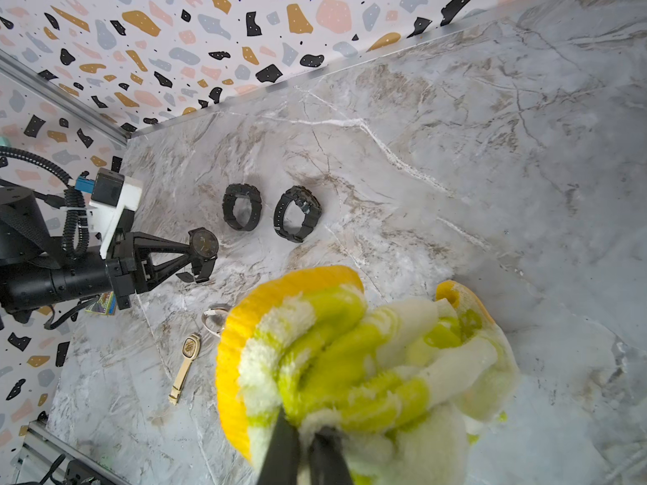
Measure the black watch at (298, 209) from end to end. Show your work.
Physical size ≈ 8.3 cm
Endpoints: (284, 238), (309, 190)
Apparent size = √((309 − 284)² + (238 − 190)²) = 54 px
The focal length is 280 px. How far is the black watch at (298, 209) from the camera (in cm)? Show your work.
Distance from the camera = focal length × physical size ÷ apparent size = 280 × 8.3 ÷ 54 = 43.0 cm
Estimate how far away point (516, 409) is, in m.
0.281
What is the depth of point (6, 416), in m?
0.632
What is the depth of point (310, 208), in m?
0.415
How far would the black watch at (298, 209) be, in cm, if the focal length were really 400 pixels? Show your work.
Distance from the camera = focal length × physical size ÷ apparent size = 400 × 8.3 ÷ 54 = 61.5 cm
